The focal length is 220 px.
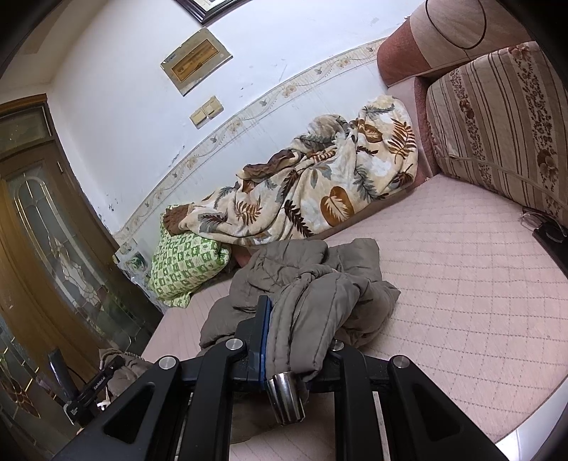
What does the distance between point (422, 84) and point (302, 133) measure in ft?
1.727

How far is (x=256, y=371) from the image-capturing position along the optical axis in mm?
71

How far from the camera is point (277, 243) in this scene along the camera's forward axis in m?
0.606

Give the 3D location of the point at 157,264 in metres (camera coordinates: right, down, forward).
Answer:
(-0.597, 0.099, 0.942)

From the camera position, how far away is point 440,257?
1.154 feet

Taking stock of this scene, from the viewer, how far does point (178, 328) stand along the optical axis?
77.3cm

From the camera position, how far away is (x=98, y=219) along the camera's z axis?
1106 millimetres

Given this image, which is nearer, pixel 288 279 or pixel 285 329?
pixel 285 329

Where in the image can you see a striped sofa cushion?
(497, 124)

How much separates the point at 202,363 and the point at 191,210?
96.4 cm

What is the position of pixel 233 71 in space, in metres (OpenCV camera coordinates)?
(-0.222, -0.821, 0.773)

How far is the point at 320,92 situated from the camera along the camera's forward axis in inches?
31.06

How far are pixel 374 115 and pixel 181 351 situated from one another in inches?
42.72

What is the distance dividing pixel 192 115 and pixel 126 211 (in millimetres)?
790

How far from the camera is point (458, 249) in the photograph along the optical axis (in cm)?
33.1

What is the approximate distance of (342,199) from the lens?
664 millimetres

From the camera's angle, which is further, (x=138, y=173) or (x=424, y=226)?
(x=138, y=173)

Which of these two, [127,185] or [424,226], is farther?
[127,185]
